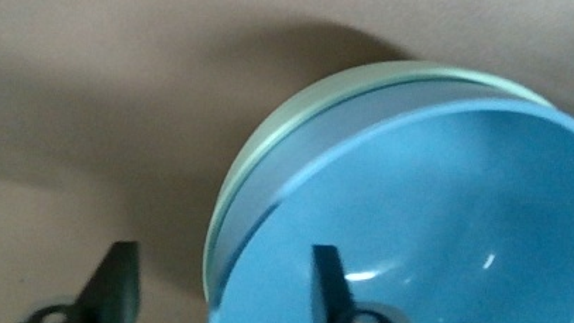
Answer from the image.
The gripper's remaining advance to be level with the blue bowl seen at 437,247 is 60 millimetres.
Taken left-right from the claw, the blue bowl seen at 437,247 is located 84 millimetres right.
